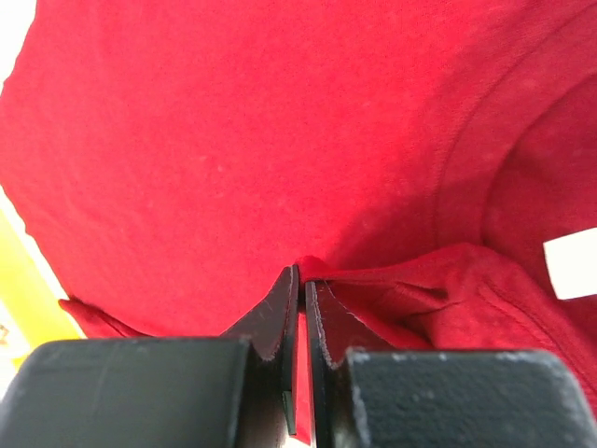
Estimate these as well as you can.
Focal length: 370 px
Between the surface at x=493, y=263 and the surface at x=222, y=251, the object deeper in the scene is the surface at x=222, y=251.
The surface at x=245, y=79 is more remote from the camera than the surface at x=531, y=308 by 3.5 cm.
Seen from the camera, the surface at x=159, y=266 lies at a depth of 33.2 cm.
The estimated depth of the surface at x=229, y=154 from the camera is 22.5 cm.
The distance between the lens and the surface at x=297, y=24 is 16.6 cm.
Straight-line distance, the surface at x=229, y=154 to the surface at x=297, y=24: 8.7 cm.
